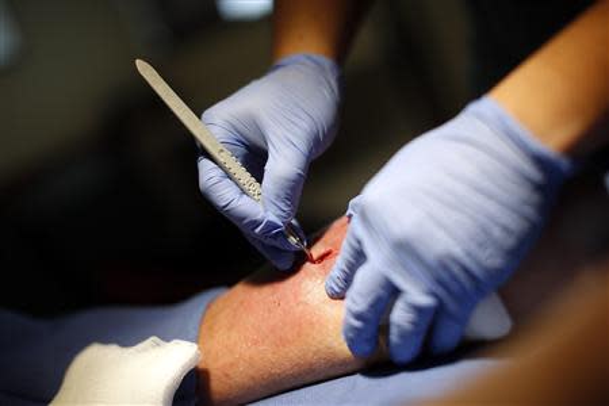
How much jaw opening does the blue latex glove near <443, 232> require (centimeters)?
Approx. 9.4 centimeters
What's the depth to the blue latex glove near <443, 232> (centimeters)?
Approx. 51.5 centimeters
